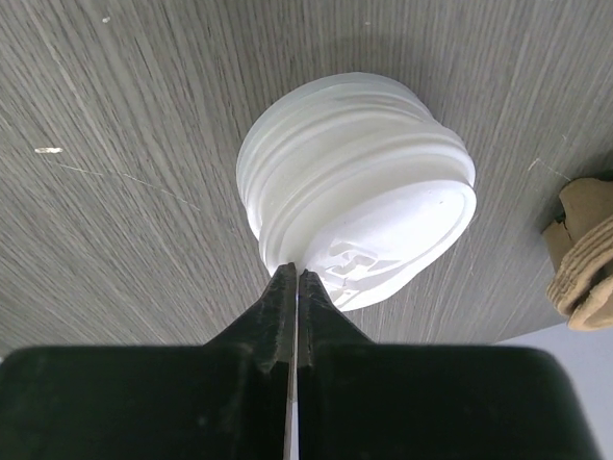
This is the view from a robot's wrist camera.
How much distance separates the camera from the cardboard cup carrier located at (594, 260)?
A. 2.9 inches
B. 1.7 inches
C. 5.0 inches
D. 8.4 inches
D
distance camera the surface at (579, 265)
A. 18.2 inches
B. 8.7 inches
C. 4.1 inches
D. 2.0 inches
B
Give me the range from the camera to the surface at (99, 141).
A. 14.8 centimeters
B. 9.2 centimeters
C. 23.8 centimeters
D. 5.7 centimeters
A
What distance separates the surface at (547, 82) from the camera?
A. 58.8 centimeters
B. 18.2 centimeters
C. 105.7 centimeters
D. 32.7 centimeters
B
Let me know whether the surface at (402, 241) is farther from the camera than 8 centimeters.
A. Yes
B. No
A
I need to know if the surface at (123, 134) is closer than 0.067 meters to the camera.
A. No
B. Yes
A
